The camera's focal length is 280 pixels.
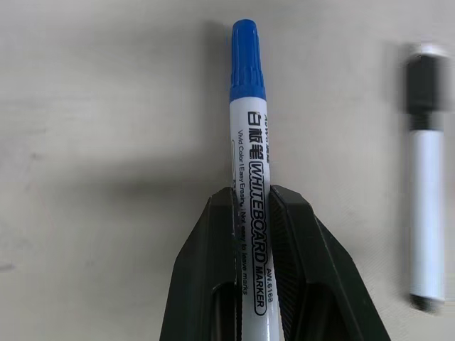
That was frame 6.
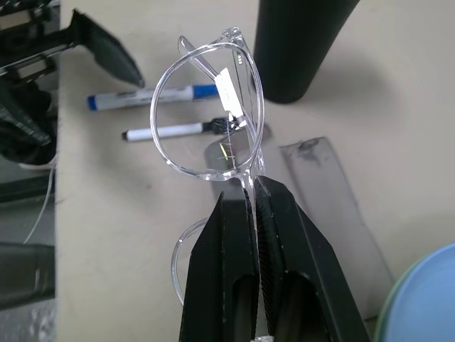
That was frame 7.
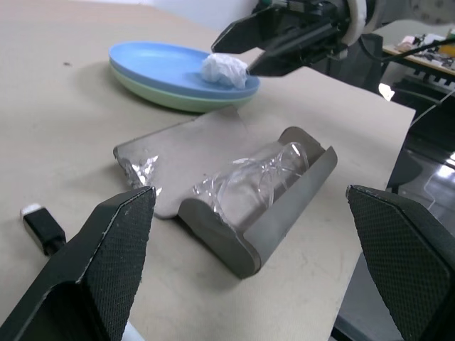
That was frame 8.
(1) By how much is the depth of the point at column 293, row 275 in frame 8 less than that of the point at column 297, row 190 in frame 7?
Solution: 8.3 centimeters
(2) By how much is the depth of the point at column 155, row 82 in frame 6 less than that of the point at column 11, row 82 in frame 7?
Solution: 7.8 centimeters
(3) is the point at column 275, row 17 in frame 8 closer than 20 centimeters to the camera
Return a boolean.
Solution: false
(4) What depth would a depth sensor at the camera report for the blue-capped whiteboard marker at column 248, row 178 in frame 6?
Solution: around 9.3 centimeters
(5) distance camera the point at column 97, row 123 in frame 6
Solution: around 10.4 centimeters
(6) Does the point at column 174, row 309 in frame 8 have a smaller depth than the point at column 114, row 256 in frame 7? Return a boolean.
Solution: true
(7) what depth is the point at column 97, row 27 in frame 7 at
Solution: around 20.5 centimeters
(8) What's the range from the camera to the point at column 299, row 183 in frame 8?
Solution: around 19.6 centimeters
